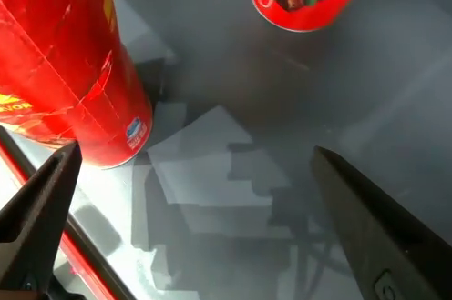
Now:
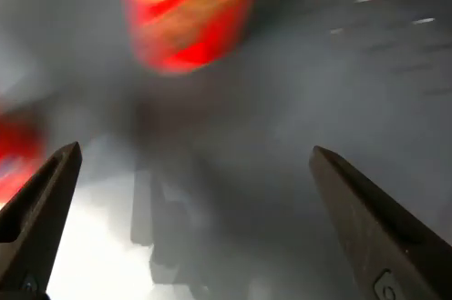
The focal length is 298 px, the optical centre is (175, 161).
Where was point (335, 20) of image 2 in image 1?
out of view
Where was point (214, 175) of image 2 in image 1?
[315, 141]
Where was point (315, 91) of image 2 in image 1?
[435, 69]
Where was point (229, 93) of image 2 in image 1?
[339, 58]
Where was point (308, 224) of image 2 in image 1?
[409, 206]
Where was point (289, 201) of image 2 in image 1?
[391, 179]
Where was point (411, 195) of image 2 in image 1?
out of view
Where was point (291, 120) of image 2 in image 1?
[403, 96]
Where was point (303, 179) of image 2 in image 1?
[410, 160]
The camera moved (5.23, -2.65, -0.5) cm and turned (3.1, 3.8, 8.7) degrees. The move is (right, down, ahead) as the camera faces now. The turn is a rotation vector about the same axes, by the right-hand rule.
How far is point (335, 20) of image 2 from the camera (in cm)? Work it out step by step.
Match in image 1: out of view, so can't triangulate
Depth ≈ 24.0 cm
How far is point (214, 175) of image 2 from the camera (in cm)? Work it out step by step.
Match in image 1: (315, 141)
Lens distortion: small
With the camera's turn undone = (315, 141) rotated by (-3.1, -3.8, -8.7) degrees = (288, 139)
Shift in x = 288 - 214 = 74 px
Pixels from centre = 288 - 175 = 113 px
Depth = (focal length × move right - pixels from centre × move ahead) / shift = (298 × 5.23 - 113 × (-0.5)) / 74 = (1558.54 - (-56.5)) / 74 = 1615.04 / 74 = 21.8 cm
